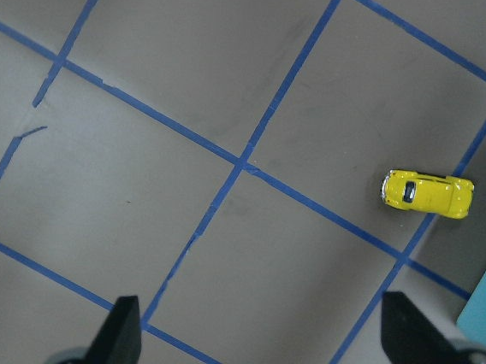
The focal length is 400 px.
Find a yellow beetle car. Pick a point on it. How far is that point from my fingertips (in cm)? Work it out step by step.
Where the fingertips would meet: at (258, 304), depth ≈ 16.0 cm
Yellow beetle car: at (408, 189), depth ≈ 46.0 cm
Ahead = object depth − fingertip depth = 46.0 − 16.0 = 30.0 cm
Right of the fingertips ≈ 19.5 cm
Down from the fingertips ≈ -2.2 cm
Distance = √(ahead² + right² + down²) = √(30.0² + 19.5² + (-2.2)²) = 35.8 cm
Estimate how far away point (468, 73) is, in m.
0.477
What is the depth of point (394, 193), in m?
0.470
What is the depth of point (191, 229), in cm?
49.2
